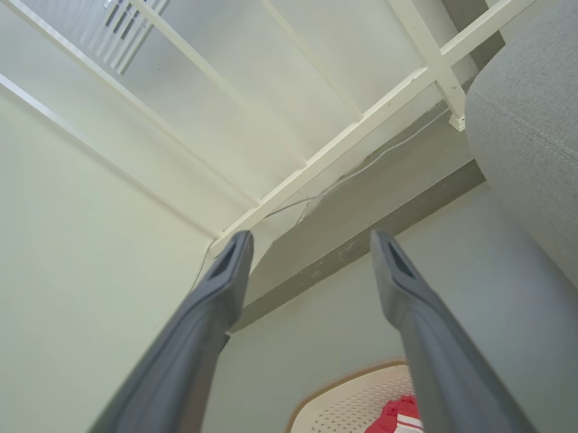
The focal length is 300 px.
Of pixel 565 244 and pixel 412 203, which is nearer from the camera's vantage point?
pixel 565 244

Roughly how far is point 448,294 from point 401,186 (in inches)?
11.82

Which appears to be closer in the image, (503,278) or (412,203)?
(503,278)

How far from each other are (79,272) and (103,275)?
60 millimetres

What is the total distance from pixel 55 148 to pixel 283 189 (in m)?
0.625

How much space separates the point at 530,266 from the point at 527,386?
0.193 m

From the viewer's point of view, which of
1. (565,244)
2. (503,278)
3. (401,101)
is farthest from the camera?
(401,101)

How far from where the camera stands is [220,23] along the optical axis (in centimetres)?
75.7

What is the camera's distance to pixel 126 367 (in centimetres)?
89.6

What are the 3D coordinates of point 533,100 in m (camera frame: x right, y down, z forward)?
(0.233, -0.111, 0.264)

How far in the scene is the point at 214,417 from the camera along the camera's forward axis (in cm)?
83.7

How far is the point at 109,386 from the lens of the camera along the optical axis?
0.880m

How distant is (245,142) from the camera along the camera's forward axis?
3.145 ft

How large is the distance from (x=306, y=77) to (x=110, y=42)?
0.541 metres

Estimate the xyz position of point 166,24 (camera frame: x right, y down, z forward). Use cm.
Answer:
(-25.8, -40.5, 62.0)

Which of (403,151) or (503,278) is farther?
(403,151)

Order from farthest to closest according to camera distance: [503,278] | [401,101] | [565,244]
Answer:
[401,101], [503,278], [565,244]

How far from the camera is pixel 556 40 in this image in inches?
10.51

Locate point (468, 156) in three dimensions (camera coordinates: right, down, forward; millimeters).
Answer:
(398, -134, 632)

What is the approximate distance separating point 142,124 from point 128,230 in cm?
31.7

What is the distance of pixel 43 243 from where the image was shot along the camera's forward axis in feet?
2.613

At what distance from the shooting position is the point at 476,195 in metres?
0.640

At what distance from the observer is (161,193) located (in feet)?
2.970
